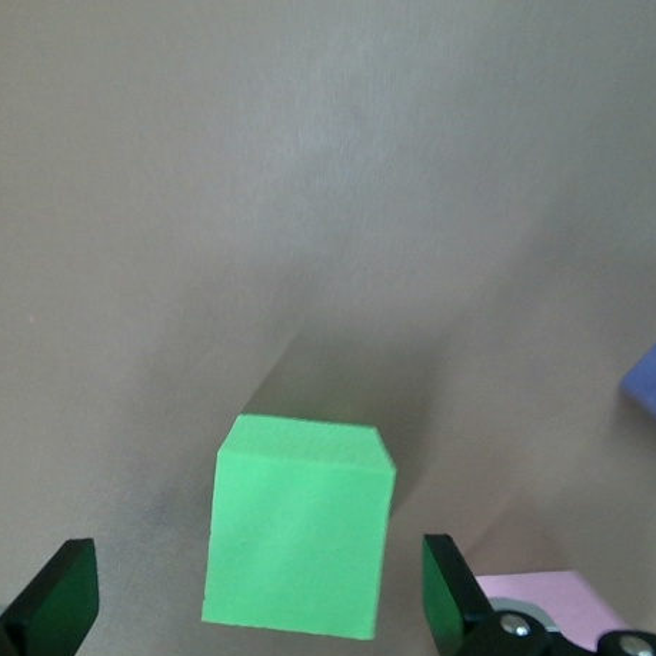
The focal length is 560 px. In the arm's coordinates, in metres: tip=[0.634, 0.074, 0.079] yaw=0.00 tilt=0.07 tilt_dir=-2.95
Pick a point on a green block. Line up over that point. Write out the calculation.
Green block: at (299, 526)
Where the gripper would land: (268, 510)
Error right in the image ≈ 0.011 m
Error up in the image ≈ -0.006 m
Image right, in the arm's axes = (cos(yaw), sin(yaw)) = (cos(0.00), sin(0.00)) = (1.000, 0.000)
Image up, in the arm's axes = (-sin(yaw), cos(yaw)) = (0.000, 1.000)
Move = error right × image right + error up × image up = 0.011 × (1.000, 0.000) + (-0.006) × (0.000, 1.000) = (0.011, -0.006) m
Target = tip + move = (0.634, 0.074) + (0.011, -0.006) = (0.645, 0.068) m
Distance to move = √(0.011² + (-0.006)²) = 0.013 m
Lined up before moving (within 0.02 m)? 0.013 < 0.02, so yes
